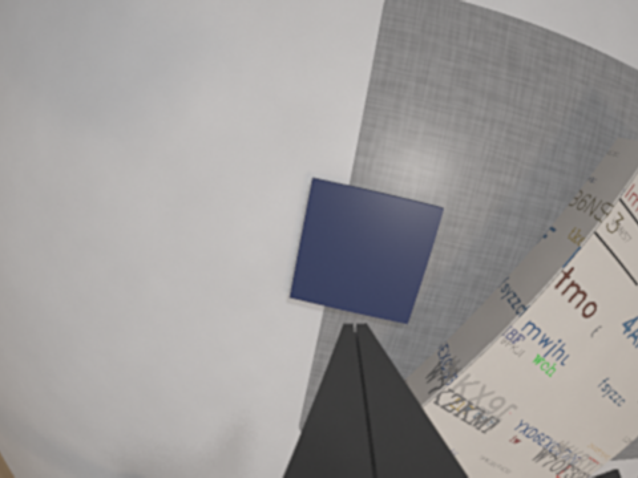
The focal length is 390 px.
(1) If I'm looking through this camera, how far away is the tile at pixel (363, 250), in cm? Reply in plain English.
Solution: From the lens, the tile at pixel (363, 250) is about 19.8 centimetres away.
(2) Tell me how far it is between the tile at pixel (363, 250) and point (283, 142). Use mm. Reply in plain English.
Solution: The estimated distance from point (283, 142) to the tile at pixel (363, 250) is 68 millimetres.
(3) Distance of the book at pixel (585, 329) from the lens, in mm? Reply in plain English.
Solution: The range from the camera to the book at pixel (585, 329) is 165 millimetres.
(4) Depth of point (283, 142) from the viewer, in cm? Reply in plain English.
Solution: Point (283, 142) is at a depth of 19.0 centimetres.
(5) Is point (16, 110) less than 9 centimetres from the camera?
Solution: no
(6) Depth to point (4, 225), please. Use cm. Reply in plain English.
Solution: In this image, the depth of point (4, 225) is roughly 23.1 centimetres.
